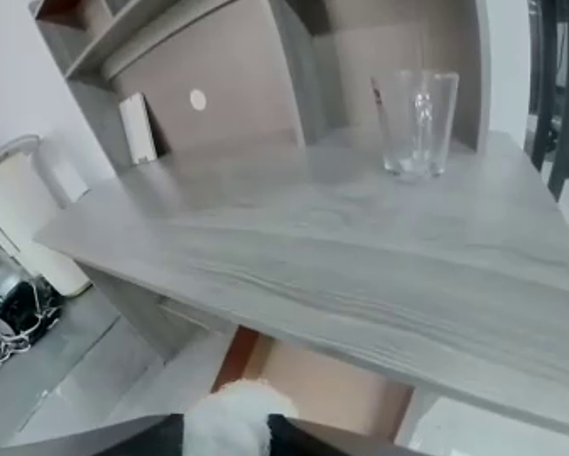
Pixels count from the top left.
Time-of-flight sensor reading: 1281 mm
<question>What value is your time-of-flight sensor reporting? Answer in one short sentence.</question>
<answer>The time-of-flight sensor reads 1281 mm.</answer>
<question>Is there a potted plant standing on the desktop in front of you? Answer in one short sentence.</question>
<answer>No, there is no potted plant on the desktop.</answer>
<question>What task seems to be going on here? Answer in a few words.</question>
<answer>Possibly opening or closing a drawer</answer>
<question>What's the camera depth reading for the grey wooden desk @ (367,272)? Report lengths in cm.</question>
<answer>17.1 cm.</answer>
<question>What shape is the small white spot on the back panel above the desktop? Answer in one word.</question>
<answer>Round</answer>
